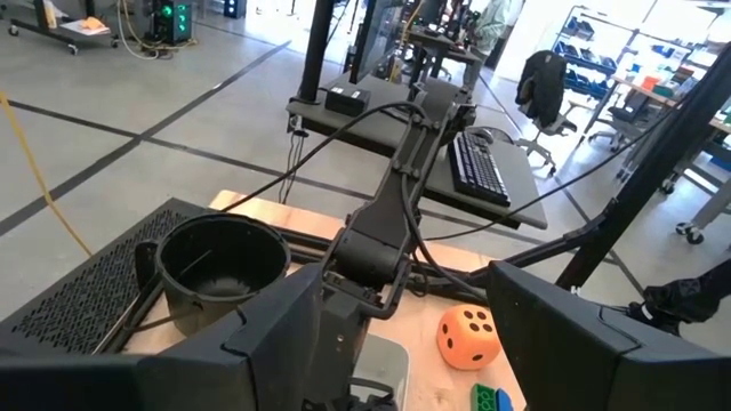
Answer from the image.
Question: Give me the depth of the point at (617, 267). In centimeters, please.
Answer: 274.3 cm.

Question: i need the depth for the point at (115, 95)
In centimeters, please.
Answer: 290.9 cm.

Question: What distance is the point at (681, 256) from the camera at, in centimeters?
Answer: 313.0 cm.

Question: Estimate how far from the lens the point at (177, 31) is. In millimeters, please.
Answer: 4095 mm.

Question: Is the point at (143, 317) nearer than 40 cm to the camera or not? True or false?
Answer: False.

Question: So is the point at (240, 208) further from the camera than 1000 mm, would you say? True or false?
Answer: False.

